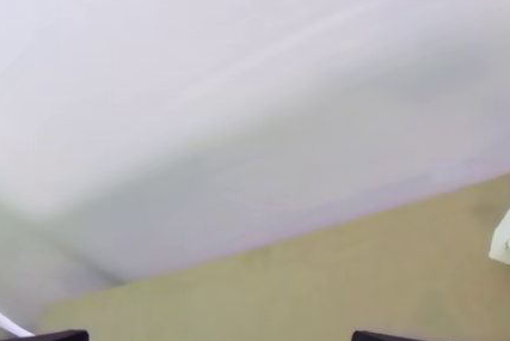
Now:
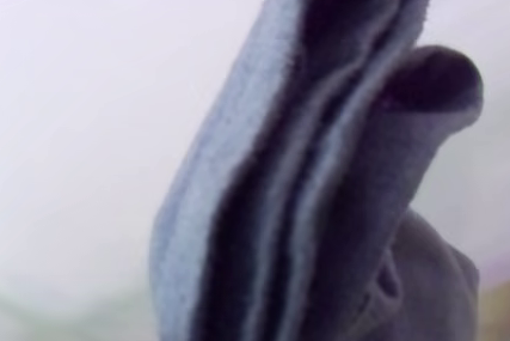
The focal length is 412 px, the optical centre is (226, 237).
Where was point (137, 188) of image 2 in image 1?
[183, 58]
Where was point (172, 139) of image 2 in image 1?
[235, 13]
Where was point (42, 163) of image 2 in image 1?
[96, 19]
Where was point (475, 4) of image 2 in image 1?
out of view
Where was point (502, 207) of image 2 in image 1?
[485, 129]
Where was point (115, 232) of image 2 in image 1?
[139, 105]
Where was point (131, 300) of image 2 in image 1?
[124, 191]
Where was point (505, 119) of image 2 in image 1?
[499, 53]
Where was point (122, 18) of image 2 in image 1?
out of view
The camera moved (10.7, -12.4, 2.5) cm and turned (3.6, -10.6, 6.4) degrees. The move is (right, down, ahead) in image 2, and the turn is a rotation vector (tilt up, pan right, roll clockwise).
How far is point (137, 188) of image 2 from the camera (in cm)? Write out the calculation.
In image 1: (183, 58)
Lens distortion: too large to triangulate
Depth ≈ 43.2 cm
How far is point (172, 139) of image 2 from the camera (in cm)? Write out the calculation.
In image 1: (235, 13)
Lens distortion: too large to triangulate
Depth ≈ 37.1 cm
